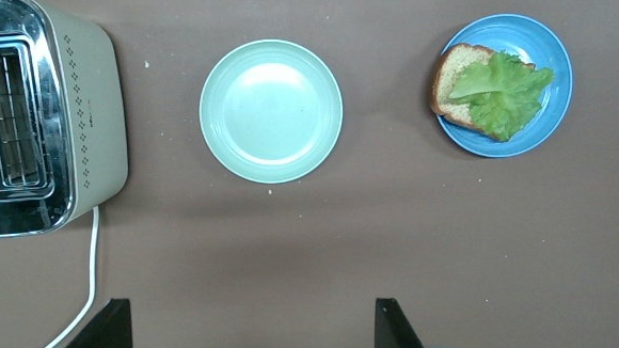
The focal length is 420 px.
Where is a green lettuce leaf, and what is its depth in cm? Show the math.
Pixel: (502, 90)
Edge pixels: (481, 128), (517, 57)
Size in pixels = sqrt((517 - 481)**2 + (128 - 57)**2) = 80 px
Actual size ~ 10.4 cm
Distance = focal length * actual size / size in pixels = 420 * 10.4 / 80 = 54.6 cm
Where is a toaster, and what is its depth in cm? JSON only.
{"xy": [41, 63], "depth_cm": 40.6}
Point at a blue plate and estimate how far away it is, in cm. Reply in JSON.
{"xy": [518, 34], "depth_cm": 57.6}
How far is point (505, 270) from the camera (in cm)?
63.1
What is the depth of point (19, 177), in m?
0.428
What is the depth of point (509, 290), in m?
0.636
